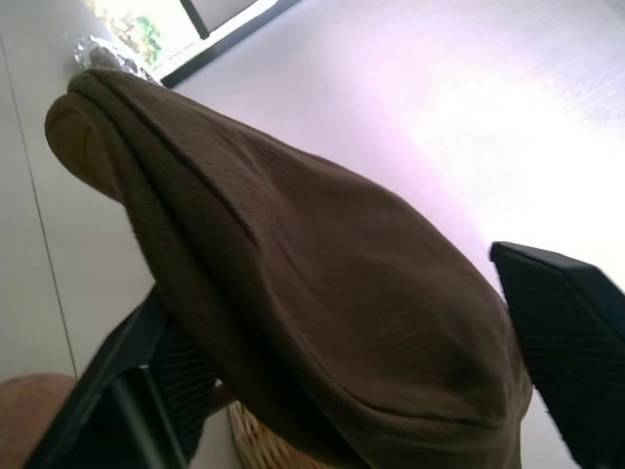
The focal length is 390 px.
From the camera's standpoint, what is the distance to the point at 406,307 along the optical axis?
9.5 cm

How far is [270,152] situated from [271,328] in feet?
0.218

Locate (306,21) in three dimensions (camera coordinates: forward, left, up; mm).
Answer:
(863, 2, 484)

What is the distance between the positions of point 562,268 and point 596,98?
2.689ft

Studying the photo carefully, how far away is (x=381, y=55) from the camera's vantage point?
2.644 ft

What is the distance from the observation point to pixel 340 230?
0.118 m

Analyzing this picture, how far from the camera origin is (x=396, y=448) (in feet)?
0.211

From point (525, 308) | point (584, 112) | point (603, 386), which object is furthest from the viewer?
point (584, 112)

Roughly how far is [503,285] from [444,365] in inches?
1.08

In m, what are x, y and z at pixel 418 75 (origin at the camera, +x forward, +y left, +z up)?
(0.780, -0.227, 0.325)

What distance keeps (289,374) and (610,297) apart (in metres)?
0.057

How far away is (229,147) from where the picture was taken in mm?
92

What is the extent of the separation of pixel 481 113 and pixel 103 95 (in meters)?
0.790

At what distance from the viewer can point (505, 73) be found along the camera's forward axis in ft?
2.417

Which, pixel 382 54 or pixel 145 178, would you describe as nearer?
pixel 145 178

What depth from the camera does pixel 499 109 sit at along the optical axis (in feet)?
2.392

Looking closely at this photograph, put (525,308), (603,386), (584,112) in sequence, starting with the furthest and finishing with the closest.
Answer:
(584,112) > (525,308) > (603,386)

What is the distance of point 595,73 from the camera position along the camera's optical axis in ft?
2.273

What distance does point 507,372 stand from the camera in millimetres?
84

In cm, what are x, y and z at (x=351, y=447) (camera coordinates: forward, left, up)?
(6.5, -0.8, -3.6)

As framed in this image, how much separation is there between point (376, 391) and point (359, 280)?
0.110 ft

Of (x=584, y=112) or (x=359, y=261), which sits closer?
(x=359, y=261)

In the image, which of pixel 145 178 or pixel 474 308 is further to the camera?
pixel 474 308
